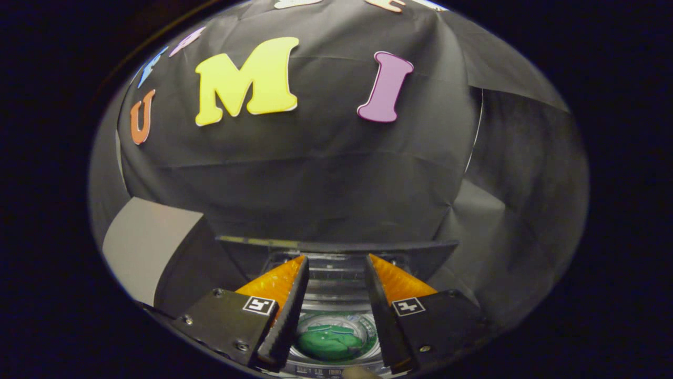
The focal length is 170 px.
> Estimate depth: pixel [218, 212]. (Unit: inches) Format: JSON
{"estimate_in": 25}
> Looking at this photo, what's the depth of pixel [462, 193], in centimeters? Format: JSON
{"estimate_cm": 57}
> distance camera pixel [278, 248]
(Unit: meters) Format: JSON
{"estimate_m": 0.21}
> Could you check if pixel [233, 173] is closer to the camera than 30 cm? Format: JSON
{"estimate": false}
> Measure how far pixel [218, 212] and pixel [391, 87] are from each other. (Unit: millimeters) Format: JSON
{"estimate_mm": 893}
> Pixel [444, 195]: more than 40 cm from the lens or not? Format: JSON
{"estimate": true}
